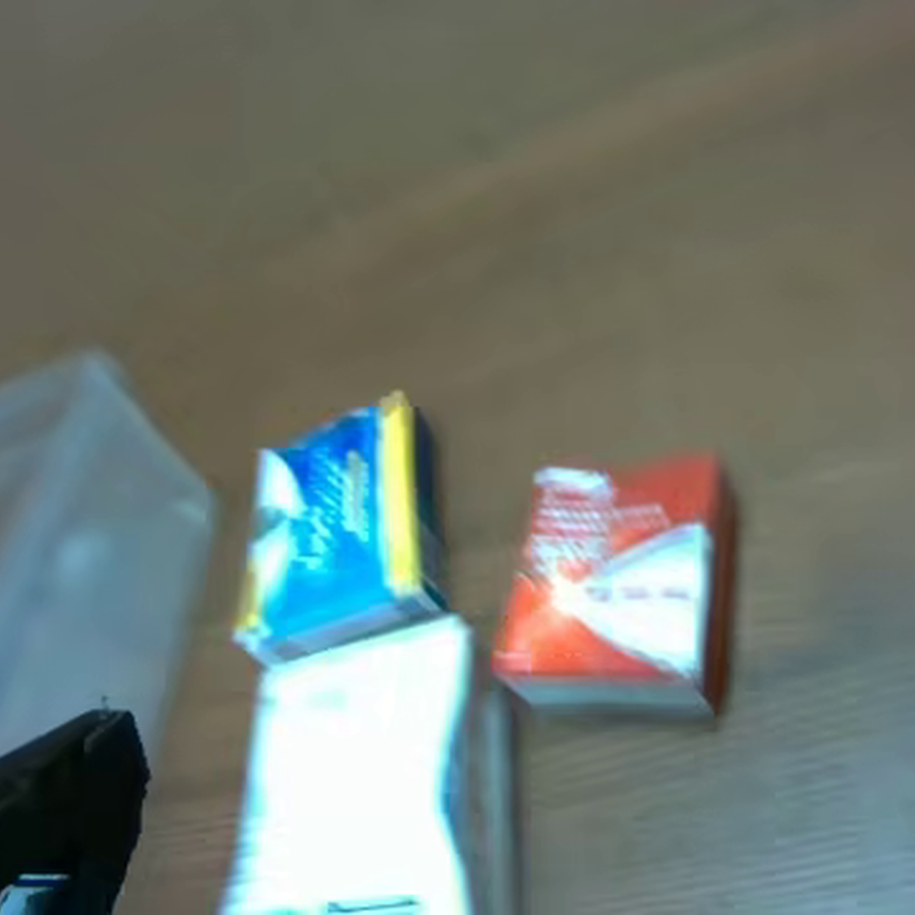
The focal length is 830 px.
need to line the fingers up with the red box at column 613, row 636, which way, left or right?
Hmm, right.
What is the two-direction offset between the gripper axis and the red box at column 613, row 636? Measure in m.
In the tool frame, pointing the fingers straight at the red box at column 613, row 636 calls for a shift of 0.028 meters to the right and 0.093 meters down.
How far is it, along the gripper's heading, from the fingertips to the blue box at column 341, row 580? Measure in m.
Around 0.209 meters to go.
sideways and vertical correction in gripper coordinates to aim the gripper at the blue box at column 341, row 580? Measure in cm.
Shift 7.5 centimeters to the left and 11.3 centimeters down.
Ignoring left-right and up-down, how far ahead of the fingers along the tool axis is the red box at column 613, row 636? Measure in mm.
It's 146 millimeters.
